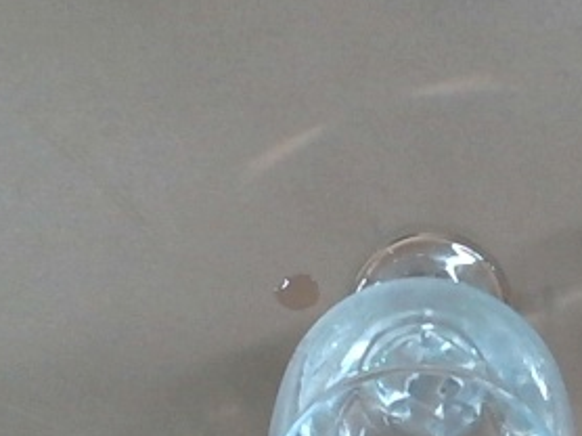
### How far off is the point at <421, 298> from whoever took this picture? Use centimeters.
19.2 centimeters.

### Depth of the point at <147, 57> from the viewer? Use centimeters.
35.8 centimeters.

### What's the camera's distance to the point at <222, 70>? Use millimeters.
353 millimeters.

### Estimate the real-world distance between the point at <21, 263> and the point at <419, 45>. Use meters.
0.197 meters.

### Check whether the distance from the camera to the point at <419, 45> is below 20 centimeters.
No.

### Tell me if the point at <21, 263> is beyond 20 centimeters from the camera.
Yes.

